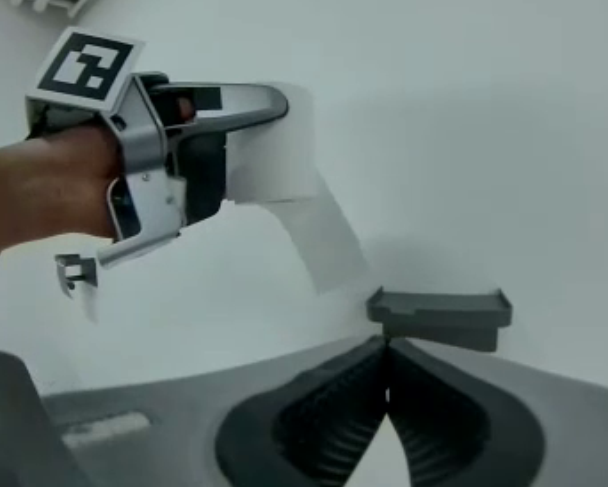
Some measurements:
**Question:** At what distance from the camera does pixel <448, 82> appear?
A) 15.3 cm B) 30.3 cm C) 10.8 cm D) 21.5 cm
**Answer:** B

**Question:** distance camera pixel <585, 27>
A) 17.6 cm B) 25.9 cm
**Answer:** A

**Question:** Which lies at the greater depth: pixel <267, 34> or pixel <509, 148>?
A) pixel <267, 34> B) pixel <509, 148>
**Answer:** A

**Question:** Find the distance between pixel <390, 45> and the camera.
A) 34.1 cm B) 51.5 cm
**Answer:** A

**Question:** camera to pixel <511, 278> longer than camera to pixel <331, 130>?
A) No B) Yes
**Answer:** A

